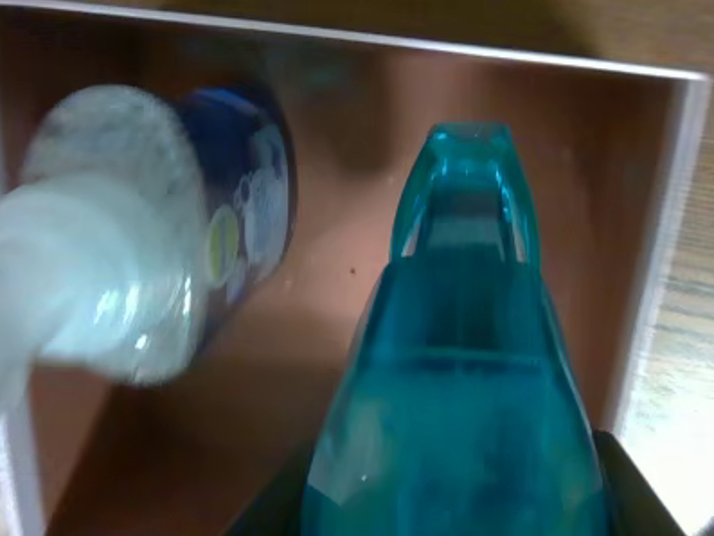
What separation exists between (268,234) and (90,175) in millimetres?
79

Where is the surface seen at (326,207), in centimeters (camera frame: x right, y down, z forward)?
(-1.2, -2.6, 25.3)

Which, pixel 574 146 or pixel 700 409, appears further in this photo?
pixel 700 409

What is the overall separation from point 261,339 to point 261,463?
60 mm

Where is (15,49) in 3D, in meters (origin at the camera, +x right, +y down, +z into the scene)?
(-0.097, -0.062, 0.175)

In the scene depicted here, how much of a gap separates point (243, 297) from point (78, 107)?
8.2 centimetres

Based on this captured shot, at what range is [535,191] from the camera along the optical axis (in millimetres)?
235

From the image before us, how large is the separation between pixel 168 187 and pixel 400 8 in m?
0.127

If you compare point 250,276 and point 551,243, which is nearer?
point 250,276

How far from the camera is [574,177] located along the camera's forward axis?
0.230 m

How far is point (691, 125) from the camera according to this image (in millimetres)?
136

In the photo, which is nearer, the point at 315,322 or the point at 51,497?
the point at 51,497

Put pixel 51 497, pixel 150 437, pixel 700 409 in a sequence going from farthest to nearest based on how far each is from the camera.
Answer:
pixel 150 437
pixel 700 409
pixel 51 497

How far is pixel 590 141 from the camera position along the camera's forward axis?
0.224 m

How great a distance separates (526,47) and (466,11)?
2.7cm

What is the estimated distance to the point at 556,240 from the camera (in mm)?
239

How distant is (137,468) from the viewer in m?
0.273

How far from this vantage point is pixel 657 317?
242 millimetres

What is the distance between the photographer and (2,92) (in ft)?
0.575

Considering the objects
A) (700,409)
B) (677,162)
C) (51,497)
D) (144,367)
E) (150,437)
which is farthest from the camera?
(150,437)

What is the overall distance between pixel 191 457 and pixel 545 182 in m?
0.205

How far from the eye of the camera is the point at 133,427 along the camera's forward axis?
285 mm

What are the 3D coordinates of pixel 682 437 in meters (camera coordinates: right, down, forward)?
(0.152, 0.079, 0.257)
